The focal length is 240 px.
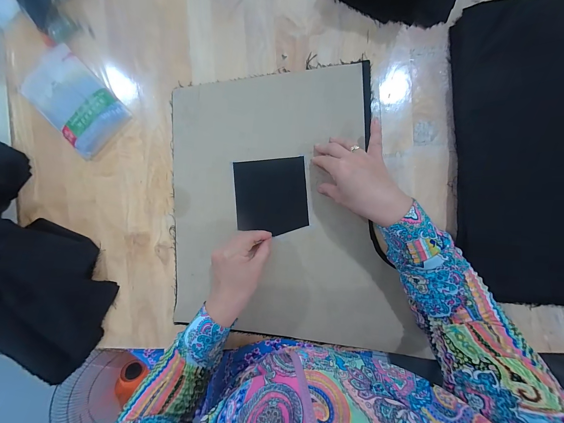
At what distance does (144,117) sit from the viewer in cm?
40.6

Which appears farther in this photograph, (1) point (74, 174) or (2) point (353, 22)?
(1) point (74, 174)

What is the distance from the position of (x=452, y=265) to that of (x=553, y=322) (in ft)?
0.73

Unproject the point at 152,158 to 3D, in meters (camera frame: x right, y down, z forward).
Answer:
(-0.223, -0.091, 0.408)

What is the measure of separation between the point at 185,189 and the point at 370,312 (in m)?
0.36

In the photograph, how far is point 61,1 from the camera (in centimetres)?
39.7

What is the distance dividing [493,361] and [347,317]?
0.17 meters

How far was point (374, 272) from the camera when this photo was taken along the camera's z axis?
0.37m

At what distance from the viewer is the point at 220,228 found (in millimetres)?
392

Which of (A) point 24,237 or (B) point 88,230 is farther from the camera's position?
(B) point 88,230

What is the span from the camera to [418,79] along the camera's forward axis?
35.8 cm

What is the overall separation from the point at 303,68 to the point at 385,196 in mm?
246

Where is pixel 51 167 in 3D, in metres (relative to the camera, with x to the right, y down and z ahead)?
(-0.412, -0.078, 0.425)

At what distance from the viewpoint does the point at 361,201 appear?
0.949ft

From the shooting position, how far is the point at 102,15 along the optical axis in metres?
0.41

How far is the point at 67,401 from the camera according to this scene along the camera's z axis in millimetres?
775

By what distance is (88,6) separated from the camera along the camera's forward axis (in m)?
0.41

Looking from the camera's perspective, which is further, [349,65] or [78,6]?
[78,6]

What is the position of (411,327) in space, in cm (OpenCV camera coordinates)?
(19.7, 17.6, 36.2)

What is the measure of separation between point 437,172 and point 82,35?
0.63 meters

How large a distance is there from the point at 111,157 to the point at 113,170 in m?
0.02
